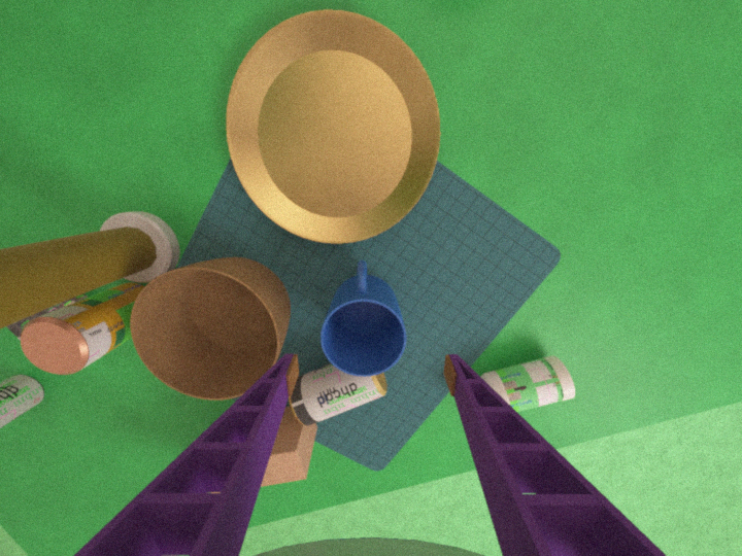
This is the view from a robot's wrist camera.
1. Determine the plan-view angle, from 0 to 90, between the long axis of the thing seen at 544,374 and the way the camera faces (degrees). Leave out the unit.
74
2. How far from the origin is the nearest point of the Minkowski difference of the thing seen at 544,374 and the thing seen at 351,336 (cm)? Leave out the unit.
14
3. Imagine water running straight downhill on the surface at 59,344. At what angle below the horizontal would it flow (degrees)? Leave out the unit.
0
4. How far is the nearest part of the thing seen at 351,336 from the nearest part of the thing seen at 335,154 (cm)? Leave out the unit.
3
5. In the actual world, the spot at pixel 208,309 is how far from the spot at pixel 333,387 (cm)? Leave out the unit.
20
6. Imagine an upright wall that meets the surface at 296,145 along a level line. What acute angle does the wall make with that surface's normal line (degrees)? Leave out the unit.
0
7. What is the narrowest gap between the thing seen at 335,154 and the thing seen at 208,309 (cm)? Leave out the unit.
6
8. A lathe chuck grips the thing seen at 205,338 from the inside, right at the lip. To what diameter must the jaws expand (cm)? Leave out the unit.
16
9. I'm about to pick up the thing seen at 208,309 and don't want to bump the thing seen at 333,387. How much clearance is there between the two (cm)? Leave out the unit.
5
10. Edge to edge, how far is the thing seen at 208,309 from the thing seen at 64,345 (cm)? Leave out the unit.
3
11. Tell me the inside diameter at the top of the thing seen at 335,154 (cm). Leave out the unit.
24
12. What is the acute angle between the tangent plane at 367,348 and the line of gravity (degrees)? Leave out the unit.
1
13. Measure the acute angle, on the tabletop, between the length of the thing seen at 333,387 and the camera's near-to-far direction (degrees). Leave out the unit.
66
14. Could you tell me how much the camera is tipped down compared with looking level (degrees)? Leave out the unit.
74
